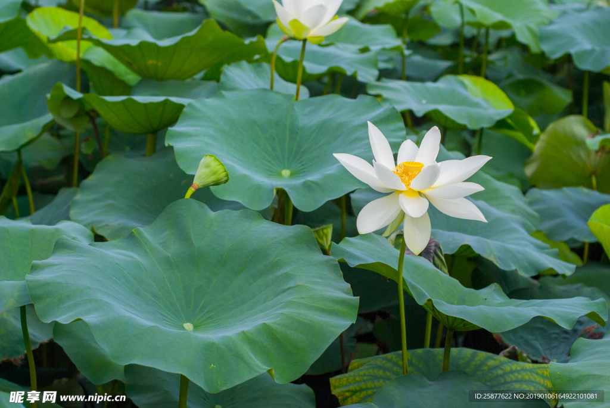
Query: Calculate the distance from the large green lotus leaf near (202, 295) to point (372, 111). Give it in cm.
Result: ~49.5 cm
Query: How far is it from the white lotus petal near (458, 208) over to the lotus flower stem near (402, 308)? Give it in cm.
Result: ~16.3 cm
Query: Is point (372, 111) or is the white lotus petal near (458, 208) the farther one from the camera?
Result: Point (372, 111)
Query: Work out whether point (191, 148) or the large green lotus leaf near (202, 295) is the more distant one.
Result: Point (191, 148)
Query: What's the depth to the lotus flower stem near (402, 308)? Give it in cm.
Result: ~87.7 cm
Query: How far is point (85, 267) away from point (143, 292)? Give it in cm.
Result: ~8.1 cm
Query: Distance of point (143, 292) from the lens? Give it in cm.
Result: ~86.3 cm
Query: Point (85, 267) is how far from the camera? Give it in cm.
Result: ~83.8 cm
